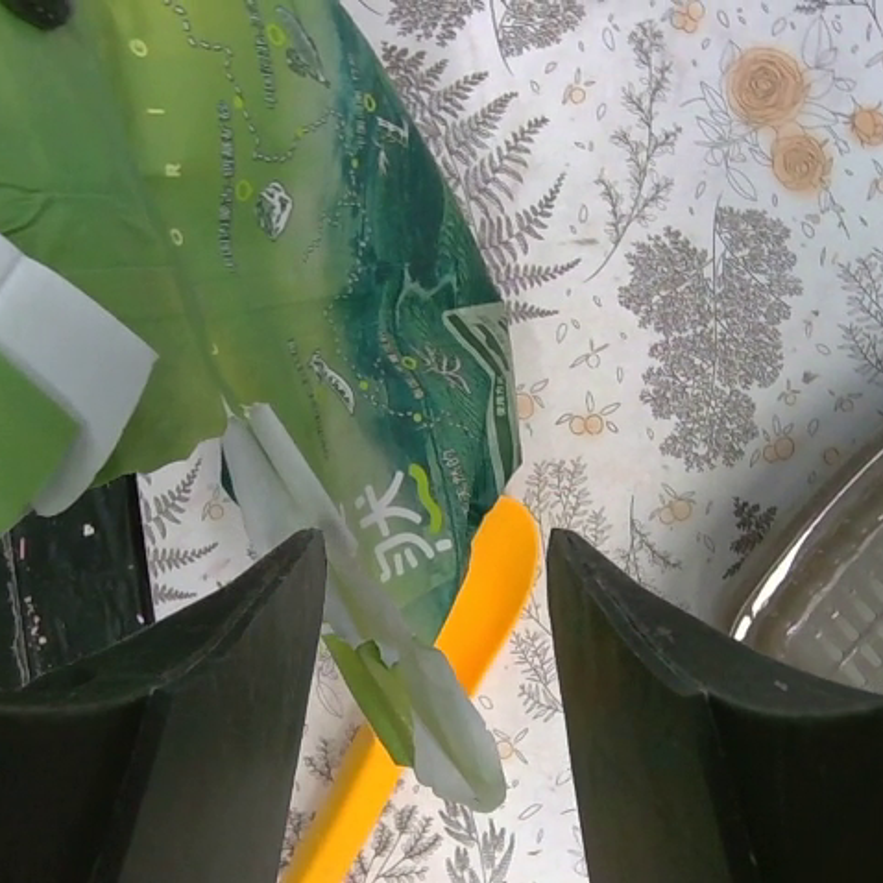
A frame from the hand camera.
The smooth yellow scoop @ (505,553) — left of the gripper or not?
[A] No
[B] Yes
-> A
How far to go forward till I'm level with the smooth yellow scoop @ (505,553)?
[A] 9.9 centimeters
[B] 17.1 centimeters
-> A
